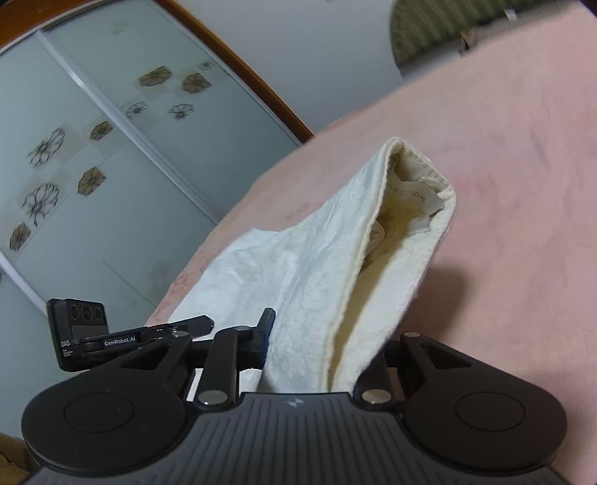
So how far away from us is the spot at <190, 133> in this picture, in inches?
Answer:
47.8 inches
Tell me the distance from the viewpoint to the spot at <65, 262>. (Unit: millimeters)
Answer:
792 millimeters
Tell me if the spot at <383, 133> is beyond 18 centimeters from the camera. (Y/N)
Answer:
Y
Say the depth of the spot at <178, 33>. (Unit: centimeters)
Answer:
125.6 centimeters
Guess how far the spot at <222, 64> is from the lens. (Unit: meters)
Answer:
1.422 meters
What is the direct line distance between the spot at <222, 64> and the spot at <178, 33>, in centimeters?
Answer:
39.6 centimeters
